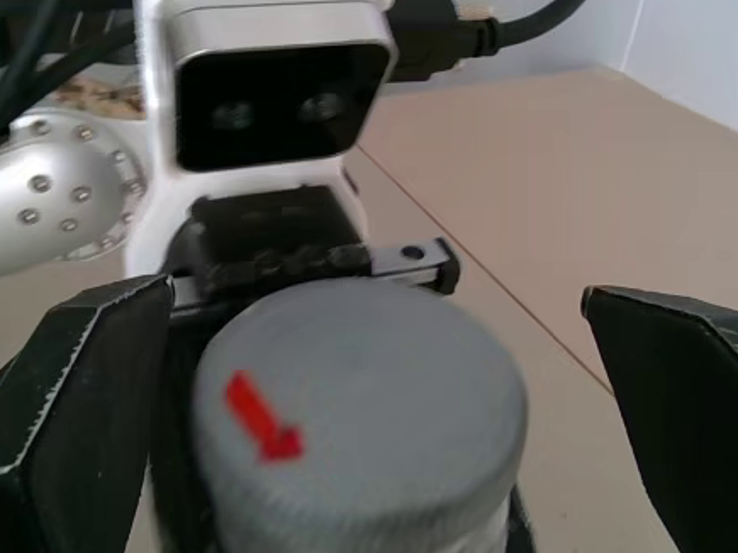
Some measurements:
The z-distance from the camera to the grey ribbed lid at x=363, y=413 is 9cm.
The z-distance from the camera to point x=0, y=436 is 6cm.
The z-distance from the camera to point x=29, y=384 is 6cm.
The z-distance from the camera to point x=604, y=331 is 10cm.
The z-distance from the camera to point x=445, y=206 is 56cm.
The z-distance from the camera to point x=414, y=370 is 10cm.
